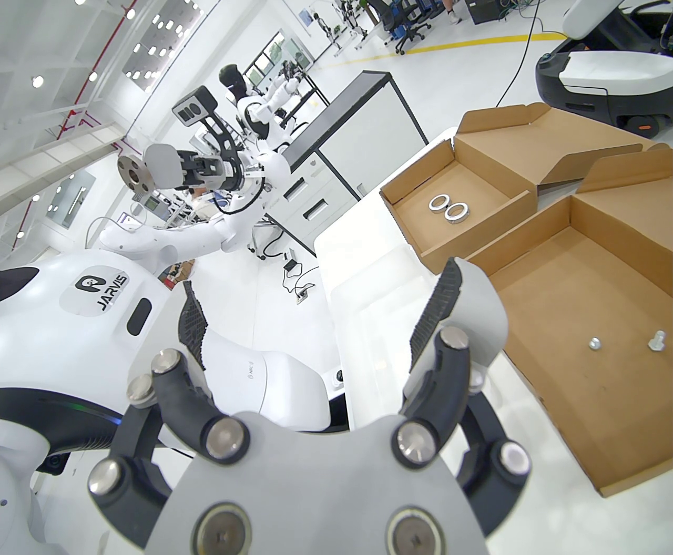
Query: Point (469, 26) from point (525, 372), distance? (Unit: feet)
Result: 14.1
Query: I need to know which is nearer the camera, point (493, 40) or point (163, 365).
Result: point (163, 365)
Query: At what distance from the camera does point (469, 26) appear? (Unit: feet)
Result: 9.3
Query: camera to point (525, 372) distance pls
(Unit: feet)
Result: 1.1
Query: Taking 0.33 ft as the threshold, is point (483, 300) beyond it from the camera? Return a boolean.
Result: False
Query: Which lies at the greater depth: point (457, 14) or point (171, 59)?
Result: point (171, 59)
Query: Roughly how far is point (483, 300) from point (457, 14) in the actual scene? (Unit: feet)
Result: 16.7
